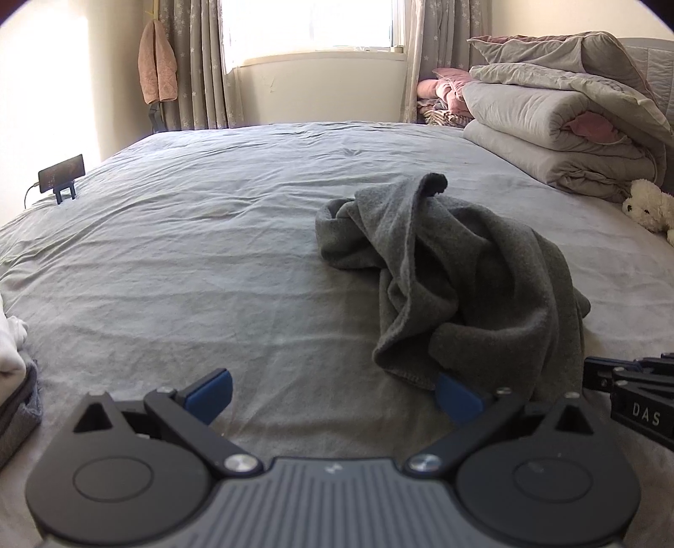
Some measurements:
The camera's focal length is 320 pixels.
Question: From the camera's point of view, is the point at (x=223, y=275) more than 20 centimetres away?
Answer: yes

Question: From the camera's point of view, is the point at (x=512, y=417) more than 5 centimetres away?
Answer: yes

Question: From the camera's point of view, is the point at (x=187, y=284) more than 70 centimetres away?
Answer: no

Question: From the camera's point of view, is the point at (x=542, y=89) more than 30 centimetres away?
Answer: yes

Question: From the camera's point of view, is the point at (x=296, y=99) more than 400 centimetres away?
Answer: no

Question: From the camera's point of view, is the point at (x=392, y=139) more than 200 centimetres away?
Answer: no

